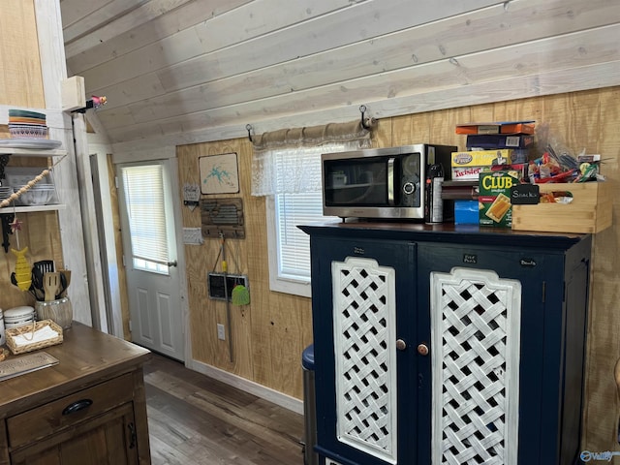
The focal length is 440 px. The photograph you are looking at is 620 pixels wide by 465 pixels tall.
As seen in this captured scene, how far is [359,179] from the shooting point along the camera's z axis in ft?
6.86

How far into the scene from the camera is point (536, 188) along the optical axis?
1.55m

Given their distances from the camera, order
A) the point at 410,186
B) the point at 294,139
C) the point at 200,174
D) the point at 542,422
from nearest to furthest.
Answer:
the point at 542,422 < the point at 410,186 < the point at 294,139 < the point at 200,174

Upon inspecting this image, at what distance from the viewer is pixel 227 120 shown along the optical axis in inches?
126

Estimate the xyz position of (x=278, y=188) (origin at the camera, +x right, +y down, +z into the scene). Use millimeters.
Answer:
(-216, -302, 3010)

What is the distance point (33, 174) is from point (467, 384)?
6.67 ft

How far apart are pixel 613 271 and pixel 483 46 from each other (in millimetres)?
1124

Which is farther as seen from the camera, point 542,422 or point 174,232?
point 174,232

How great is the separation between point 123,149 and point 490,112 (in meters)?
3.38

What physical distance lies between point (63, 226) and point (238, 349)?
1.84m

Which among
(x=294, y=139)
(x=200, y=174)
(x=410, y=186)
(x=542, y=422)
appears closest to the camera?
(x=542, y=422)

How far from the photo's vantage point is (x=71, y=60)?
3404 mm

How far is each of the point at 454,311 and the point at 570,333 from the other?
0.42m

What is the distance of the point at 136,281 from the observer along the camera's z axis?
14.6 ft

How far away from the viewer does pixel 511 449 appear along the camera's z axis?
1602 millimetres

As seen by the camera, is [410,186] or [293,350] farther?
[293,350]

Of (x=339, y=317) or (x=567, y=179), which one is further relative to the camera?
(x=339, y=317)

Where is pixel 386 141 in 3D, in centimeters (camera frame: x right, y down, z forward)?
(43, -51, 249)

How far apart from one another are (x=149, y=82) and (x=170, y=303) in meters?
1.98

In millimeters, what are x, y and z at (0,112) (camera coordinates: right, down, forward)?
(-1347, -521, 1912)

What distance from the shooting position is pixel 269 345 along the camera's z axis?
3314 millimetres

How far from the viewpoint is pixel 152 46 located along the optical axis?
2.88 metres

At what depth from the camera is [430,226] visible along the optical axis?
180 centimetres
